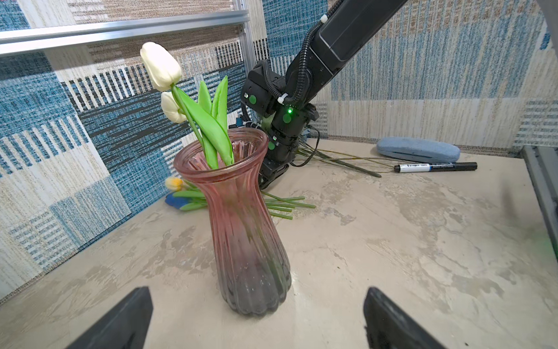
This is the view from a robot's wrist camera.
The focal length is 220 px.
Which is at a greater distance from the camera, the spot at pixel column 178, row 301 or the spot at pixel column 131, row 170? the spot at pixel column 131, row 170
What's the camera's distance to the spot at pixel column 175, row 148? 64.3 cm
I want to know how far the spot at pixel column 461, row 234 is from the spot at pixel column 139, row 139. 69.6 cm
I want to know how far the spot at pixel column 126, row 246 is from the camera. 44.2 cm
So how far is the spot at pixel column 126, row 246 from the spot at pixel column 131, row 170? 19.7 cm
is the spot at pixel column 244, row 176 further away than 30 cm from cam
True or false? false
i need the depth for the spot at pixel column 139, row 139 55.0 cm
